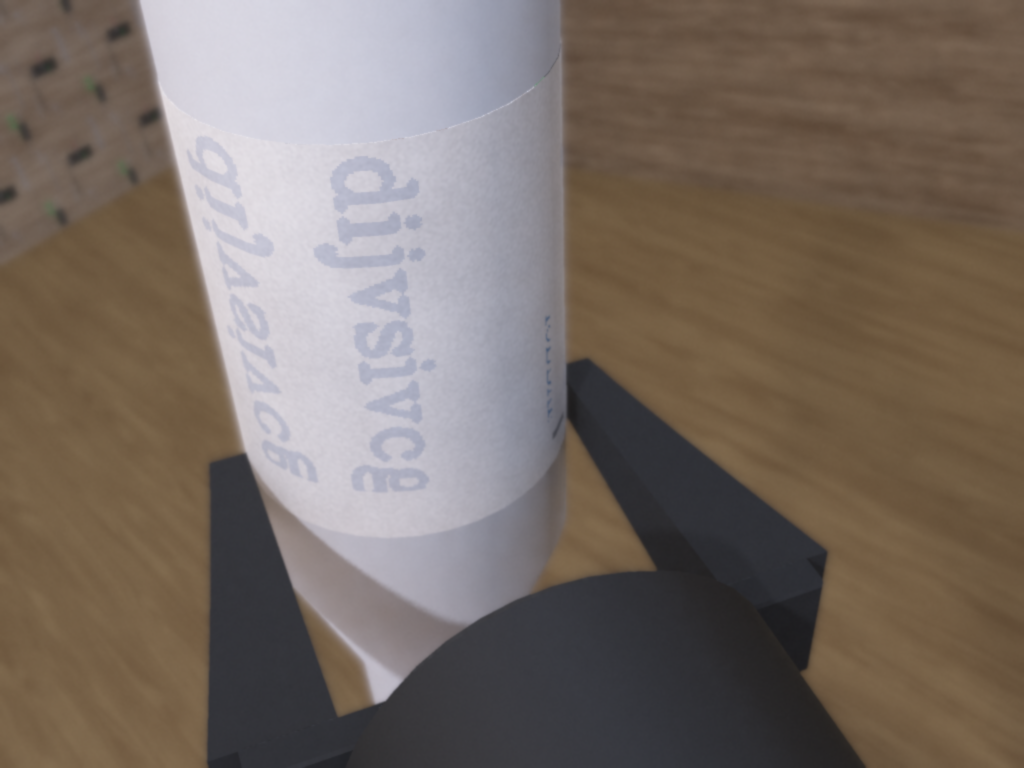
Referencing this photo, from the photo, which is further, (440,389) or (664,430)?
(664,430)

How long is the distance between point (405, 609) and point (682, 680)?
0.085 meters

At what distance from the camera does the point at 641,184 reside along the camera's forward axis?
8.774 ft

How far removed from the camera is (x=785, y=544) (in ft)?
0.648

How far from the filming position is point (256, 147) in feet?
0.554

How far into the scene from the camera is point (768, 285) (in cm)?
224.6

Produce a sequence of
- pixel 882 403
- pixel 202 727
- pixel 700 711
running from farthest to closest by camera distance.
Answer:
pixel 882 403, pixel 202 727, pixel 700 711

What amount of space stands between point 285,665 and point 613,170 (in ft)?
8.568

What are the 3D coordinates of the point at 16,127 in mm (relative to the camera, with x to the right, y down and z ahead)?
(-1148, -594, 2925)

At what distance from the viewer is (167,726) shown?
64.51 inches

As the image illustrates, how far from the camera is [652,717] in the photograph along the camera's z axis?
5.74 inches

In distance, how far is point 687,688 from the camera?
15.0 cm

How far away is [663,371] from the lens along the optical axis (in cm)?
208.8

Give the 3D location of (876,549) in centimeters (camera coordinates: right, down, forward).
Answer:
(47.9, 21.7, 165.8)

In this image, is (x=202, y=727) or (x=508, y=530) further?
(x=202, y=727)

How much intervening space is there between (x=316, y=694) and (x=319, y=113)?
0.265 ft

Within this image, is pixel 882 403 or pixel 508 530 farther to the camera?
pixel 882 403

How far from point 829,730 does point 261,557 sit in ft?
0.308

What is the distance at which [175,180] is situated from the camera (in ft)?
10.488

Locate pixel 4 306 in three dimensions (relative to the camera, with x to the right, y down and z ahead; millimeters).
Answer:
(-1116, -170, 2777)

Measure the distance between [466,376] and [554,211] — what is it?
2.9cm

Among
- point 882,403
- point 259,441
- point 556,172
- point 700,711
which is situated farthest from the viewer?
point 882,403
